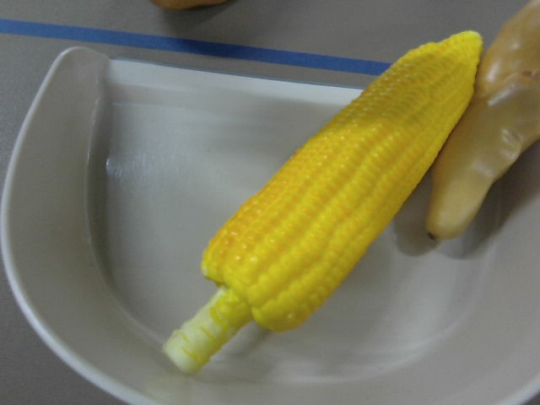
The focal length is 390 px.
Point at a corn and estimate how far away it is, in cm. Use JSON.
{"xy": [291, 244], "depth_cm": 13.7}
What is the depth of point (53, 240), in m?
0.154
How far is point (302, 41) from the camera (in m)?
0.234
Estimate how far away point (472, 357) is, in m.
0.151
